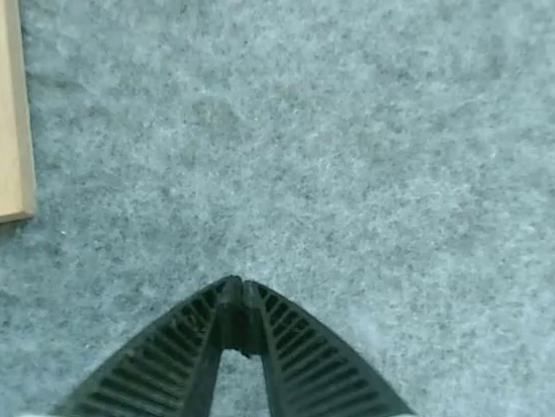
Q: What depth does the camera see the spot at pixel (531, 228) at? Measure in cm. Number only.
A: 13.8
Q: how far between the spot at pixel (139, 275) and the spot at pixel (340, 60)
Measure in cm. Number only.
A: 9.1
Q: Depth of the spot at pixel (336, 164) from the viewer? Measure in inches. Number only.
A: 5.5
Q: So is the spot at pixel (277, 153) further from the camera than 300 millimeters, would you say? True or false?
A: false
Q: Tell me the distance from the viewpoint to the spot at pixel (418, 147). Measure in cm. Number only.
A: 14.1
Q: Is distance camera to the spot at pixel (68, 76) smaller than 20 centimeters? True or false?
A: true
